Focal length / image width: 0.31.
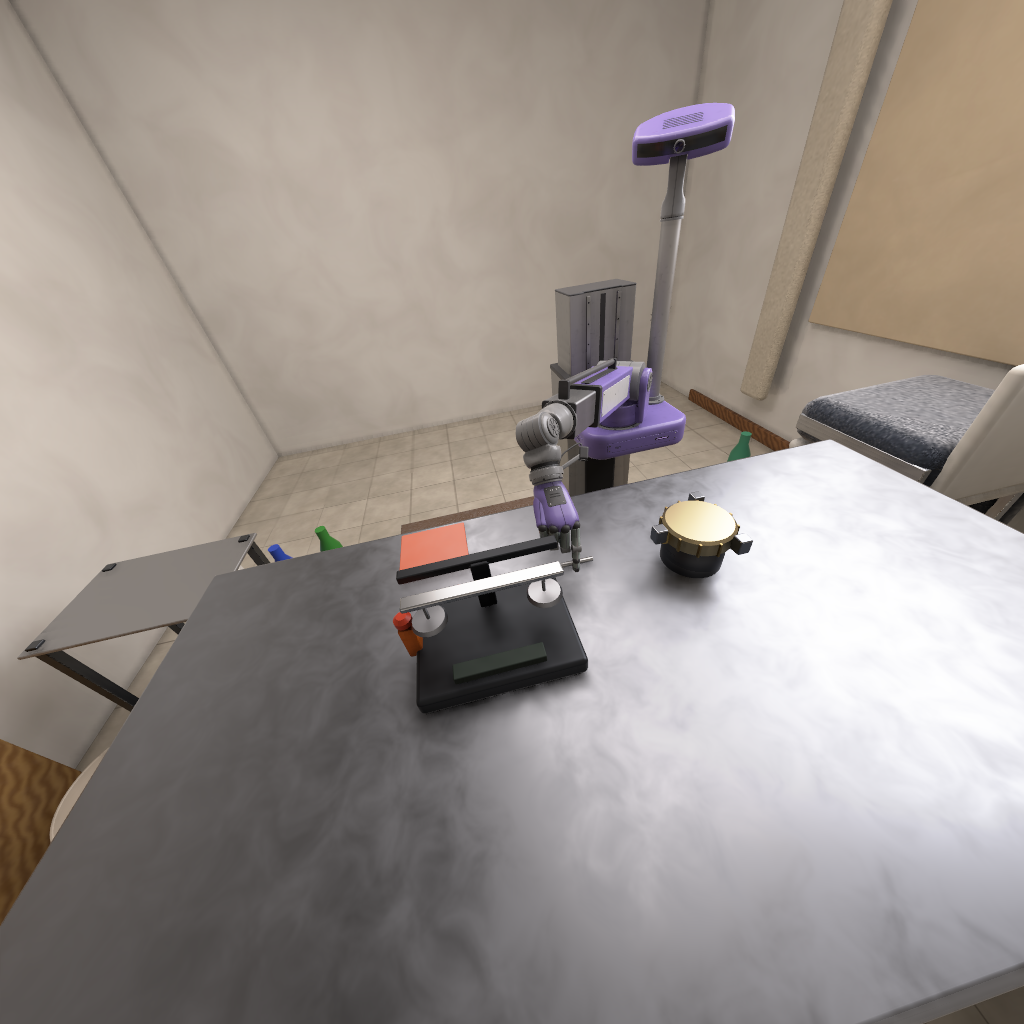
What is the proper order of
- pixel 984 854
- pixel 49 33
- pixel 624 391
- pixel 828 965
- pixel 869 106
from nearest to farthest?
1. pixel 828 965
2. pixel 984 854
3. pixel 624 391
4. pixel 869 106
5. pixel 49 33

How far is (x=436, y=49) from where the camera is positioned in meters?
2.05

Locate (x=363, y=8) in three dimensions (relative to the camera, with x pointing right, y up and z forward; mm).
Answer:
(-783, 2654, 1920)

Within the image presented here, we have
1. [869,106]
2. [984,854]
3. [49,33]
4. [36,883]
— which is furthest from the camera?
[49,33]

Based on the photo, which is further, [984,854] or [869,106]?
[869,106]

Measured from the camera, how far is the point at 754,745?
460 mm

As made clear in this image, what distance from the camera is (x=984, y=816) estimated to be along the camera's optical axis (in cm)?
38.6

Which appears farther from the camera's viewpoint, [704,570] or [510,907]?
[704,570]

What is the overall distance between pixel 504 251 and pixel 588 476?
213.8cm

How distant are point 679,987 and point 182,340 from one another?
11.210 ft

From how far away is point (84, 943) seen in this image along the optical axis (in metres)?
0.39

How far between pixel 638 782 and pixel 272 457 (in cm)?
355.9

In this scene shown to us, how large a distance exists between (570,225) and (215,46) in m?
2.14

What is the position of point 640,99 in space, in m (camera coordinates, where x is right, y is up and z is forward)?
(0.823, 2.641, 2.331)

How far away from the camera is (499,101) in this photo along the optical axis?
2.21 meters

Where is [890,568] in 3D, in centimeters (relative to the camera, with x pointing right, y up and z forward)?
(66.3, -9.9, 63.8)

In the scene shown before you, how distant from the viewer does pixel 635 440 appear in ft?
3.81

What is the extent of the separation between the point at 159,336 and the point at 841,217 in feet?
12.15

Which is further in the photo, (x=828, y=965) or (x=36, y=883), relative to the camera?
(x=36, y=883)

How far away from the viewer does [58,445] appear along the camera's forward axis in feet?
4.94

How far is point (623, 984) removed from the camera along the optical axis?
0.33 m

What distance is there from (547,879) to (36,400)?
2377 mm

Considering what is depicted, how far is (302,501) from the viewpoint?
2588 mm
